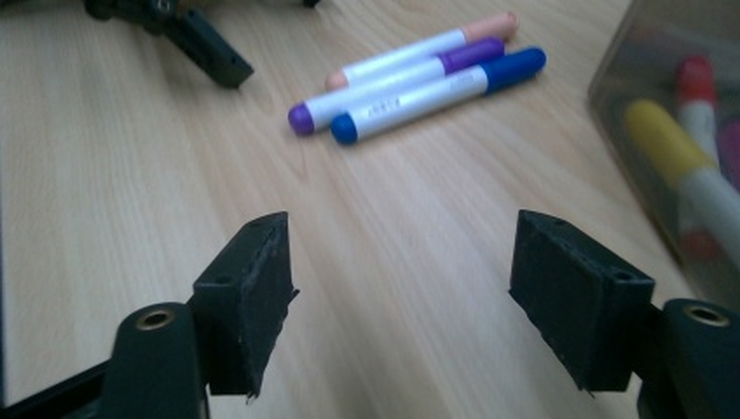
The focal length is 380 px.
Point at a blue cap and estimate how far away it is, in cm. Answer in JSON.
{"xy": [517, 65], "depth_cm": 21.2}
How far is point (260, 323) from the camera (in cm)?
7.6
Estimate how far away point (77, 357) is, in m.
0.133
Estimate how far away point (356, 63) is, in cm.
22.9
